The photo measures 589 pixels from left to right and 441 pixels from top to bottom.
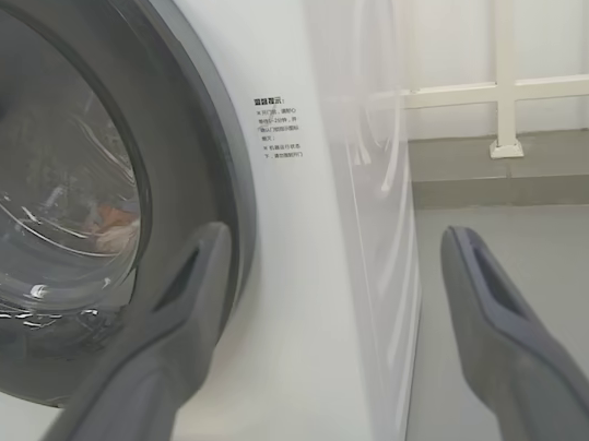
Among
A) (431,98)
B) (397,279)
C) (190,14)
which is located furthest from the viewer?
(431,98)

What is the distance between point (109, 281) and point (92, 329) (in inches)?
1.84

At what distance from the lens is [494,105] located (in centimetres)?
125.5

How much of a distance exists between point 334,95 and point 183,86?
10.5 cm

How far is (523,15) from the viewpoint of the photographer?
113.3 cm

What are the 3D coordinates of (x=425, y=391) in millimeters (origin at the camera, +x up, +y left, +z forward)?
(-239, -182, 752)

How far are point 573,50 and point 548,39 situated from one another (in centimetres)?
6.0

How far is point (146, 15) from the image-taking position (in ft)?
1.077

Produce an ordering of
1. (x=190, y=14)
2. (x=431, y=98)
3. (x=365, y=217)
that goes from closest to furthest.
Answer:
(x=190, y=14) → (x=365, y=217) → (x=431, y=98)

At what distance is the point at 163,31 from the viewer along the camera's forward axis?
333 millimetres

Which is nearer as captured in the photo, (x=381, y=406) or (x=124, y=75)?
(x=124, y=75)

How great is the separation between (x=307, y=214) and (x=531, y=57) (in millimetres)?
997

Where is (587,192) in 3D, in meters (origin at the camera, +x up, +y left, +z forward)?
(0.058, -0.611, 1.092)

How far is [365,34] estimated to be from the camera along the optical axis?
0.503 meters

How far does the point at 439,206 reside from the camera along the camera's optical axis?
119.7 cm

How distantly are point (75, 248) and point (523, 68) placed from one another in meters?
1.026

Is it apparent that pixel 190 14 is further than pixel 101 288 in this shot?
No

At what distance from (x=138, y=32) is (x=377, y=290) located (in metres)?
0.302

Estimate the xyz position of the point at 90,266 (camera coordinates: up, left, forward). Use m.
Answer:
(-0.049, 0.219, 0.585)

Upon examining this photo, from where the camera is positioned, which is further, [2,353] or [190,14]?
[2,353]

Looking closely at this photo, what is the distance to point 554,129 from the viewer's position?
1275 mm

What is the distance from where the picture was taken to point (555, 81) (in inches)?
44.34

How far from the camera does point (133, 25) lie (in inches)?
12.84
